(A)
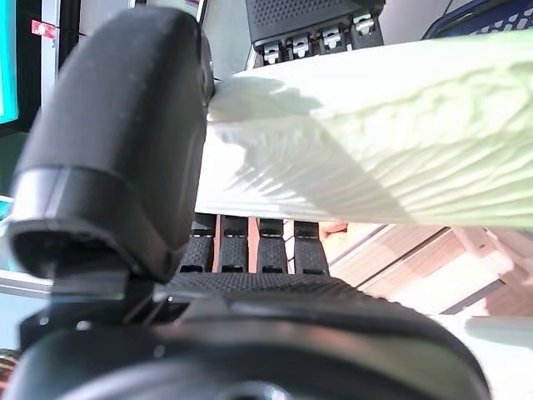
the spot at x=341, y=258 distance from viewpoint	41.0 centimetres
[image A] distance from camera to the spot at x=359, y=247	39.9 centimetres
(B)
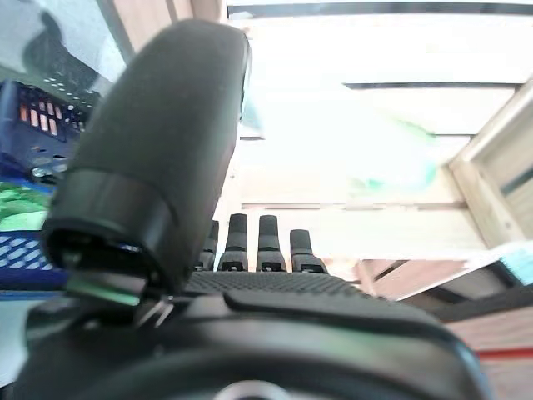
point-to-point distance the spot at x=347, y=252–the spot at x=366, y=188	10.6 centimetres
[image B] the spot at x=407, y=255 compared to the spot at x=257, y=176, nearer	The spot at x=407, y=255
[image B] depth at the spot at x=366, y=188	37.2 centimetres
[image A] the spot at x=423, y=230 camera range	38.5 centimetres
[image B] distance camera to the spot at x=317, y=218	35.8 centimetres
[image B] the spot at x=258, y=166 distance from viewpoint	40.1 centimetres
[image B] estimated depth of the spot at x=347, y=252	33.1 centimetres
